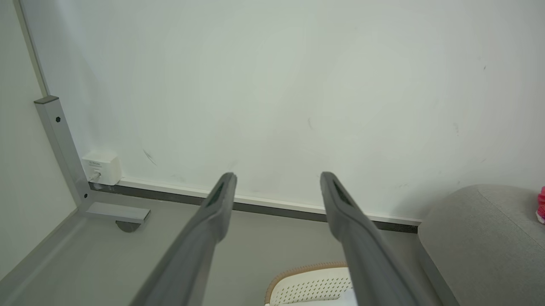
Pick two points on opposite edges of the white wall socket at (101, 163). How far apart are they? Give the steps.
Real size ≈ 9.6 cm
Opposite edges: (101, 151), (101, 183)
Apparent size = 183 − 151 = 32 px
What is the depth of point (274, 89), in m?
0.511
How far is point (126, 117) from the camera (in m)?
0.548
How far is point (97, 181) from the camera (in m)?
0.602
